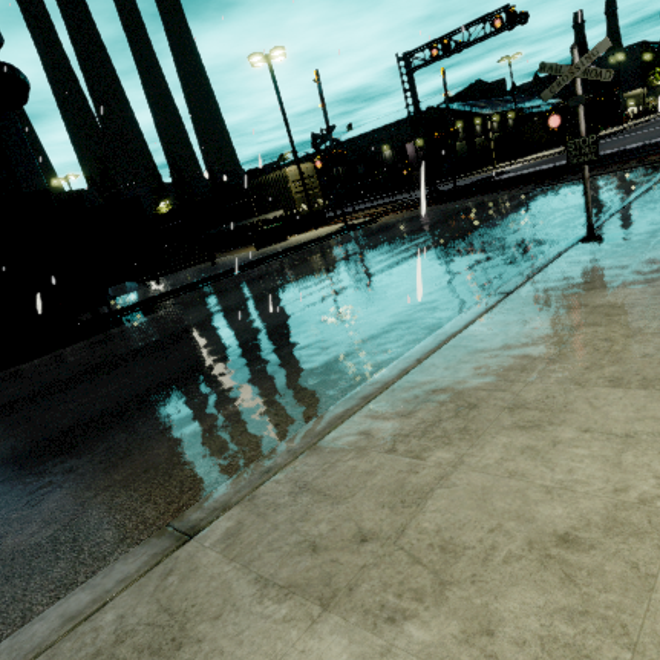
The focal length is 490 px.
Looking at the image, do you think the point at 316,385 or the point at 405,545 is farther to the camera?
the point at 316,385

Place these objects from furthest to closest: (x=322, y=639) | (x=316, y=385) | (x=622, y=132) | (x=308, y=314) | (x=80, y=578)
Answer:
(x=622, y=132)
(x=308, y=314)
(x=316, y=385)
(x=80, y=578)
(x=322, y=639)

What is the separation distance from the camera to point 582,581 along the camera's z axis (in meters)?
1.98

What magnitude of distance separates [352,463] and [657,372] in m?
2.35

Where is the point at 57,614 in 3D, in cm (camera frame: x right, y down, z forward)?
(-156, 164, 279)

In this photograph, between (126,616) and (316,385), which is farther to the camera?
(316,385)

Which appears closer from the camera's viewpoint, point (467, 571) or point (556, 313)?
point (467, 571)

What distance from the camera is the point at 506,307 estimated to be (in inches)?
235

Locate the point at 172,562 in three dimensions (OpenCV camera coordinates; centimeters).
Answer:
(-97, 144, 298)

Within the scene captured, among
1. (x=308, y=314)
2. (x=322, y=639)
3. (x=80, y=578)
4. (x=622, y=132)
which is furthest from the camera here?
(x=622, y=132)

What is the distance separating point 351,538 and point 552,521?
1090 millimetres

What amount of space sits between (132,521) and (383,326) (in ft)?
15.2

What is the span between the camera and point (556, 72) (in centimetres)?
763

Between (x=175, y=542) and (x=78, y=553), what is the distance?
1318mm

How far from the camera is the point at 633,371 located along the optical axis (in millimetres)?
3584

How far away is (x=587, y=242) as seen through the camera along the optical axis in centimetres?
803

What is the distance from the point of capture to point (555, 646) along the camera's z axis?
1.74 metres

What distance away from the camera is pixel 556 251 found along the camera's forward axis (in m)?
7.93

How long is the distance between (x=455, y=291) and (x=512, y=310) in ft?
8.89

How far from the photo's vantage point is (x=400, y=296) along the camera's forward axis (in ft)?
30.5

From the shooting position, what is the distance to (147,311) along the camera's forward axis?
17.8m

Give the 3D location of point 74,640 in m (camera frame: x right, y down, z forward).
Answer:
(-1.36, 1.67, 2.58)

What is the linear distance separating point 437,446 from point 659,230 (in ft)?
21.2
